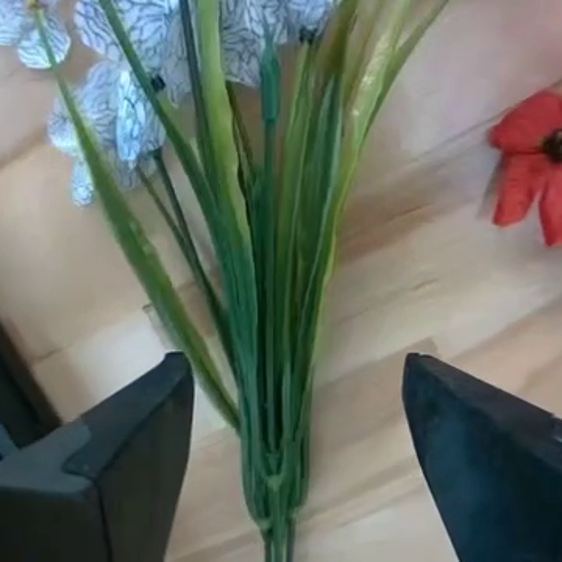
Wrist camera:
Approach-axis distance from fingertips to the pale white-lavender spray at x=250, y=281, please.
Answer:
23 millimetres.
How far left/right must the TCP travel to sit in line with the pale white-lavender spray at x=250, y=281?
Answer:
Left by 11 millimetres.
